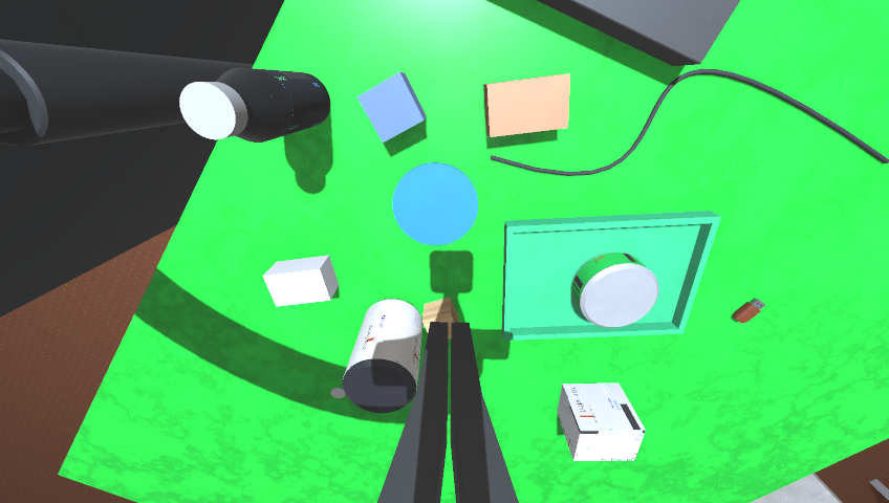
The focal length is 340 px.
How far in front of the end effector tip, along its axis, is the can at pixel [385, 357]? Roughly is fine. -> 15 centimetres
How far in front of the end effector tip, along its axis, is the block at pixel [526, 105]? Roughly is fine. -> 23 centimetres
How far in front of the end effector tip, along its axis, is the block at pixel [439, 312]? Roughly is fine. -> 23 centimetres
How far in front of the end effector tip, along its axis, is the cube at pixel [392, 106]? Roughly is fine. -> 22 centimetres
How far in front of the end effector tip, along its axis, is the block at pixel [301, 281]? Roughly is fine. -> 22 centimetres
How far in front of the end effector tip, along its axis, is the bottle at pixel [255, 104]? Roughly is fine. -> 14 centimetres
